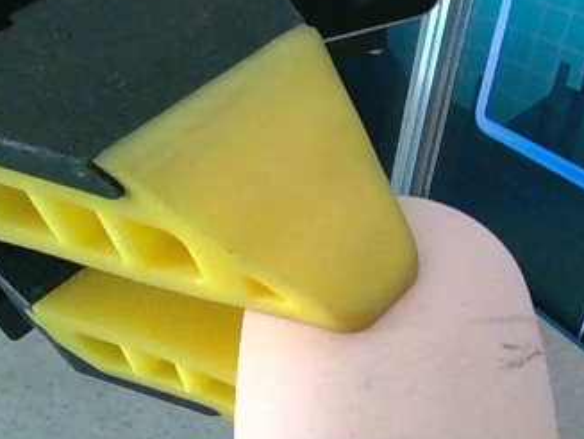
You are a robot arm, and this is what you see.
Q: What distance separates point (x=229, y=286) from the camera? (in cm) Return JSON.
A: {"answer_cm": 9.1}
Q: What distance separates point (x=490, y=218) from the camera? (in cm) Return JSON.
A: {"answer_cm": 82.8}
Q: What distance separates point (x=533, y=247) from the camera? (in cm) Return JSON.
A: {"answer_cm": 76.3}
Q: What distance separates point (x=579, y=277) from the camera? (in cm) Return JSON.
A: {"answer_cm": 70.4}
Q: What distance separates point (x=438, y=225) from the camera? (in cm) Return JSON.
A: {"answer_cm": 10.1}
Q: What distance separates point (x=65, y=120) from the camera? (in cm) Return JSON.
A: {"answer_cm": 8.9}
